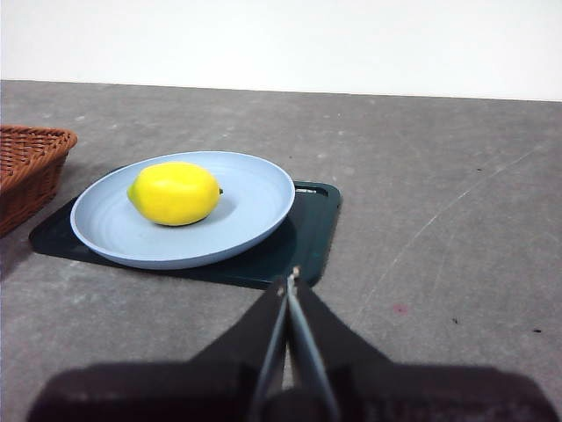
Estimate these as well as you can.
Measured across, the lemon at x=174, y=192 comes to fifty-six millimetres.
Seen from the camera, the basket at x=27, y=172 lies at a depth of three hundred fifty-one millimetres.
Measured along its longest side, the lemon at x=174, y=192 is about seventy-nine millimetres.
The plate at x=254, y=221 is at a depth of three hundred sixty-four millimetres.
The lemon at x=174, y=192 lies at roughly three hundred thirty-four millimetres from the camera.
